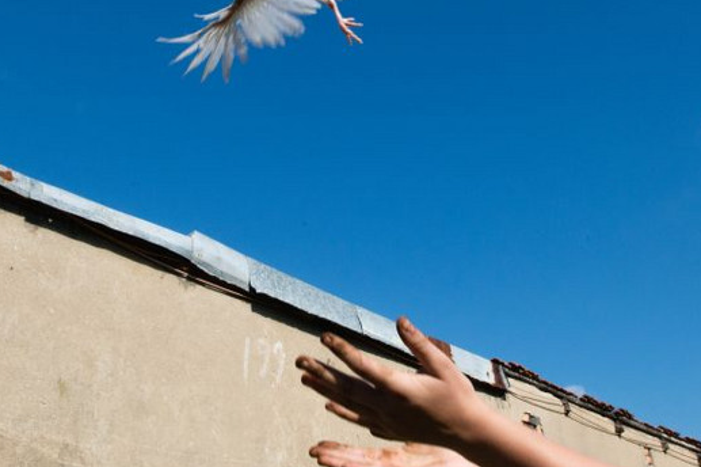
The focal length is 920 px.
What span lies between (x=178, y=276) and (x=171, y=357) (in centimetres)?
63

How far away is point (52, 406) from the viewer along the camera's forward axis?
5.91m

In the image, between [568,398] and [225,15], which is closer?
[225,15]

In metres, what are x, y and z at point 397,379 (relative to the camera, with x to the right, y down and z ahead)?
(0.06, 0.18, 1.14)

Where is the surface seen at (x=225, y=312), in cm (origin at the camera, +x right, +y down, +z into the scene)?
(-97, 61, 723)

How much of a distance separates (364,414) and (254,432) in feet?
19.8

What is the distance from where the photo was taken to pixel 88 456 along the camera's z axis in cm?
599

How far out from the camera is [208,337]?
7048mm

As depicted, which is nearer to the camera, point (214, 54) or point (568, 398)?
point (214, 54)

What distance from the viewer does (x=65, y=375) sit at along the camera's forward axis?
6049 mm

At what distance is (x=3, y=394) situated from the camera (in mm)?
5689

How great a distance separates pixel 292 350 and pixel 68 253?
82.7 inches

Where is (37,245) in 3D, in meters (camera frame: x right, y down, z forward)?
(-2.09, 0.07, 6.20)

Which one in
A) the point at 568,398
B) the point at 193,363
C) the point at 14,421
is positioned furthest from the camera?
the point at 568,398

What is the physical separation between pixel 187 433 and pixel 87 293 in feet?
4.00

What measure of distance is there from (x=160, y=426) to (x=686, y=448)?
8.65 meters

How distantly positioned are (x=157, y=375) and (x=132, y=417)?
371 millimetres

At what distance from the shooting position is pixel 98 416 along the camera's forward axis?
6138 millimetres

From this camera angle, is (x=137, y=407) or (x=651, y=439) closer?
(x=137, y=407)

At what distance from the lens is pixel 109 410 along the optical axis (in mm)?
6214

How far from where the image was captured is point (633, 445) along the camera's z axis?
1152cm

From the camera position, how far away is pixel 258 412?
23.5 feet

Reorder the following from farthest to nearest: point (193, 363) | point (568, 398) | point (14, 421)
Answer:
1. point (568, 398)
2. point (193, 363)
3. point (14, 421)
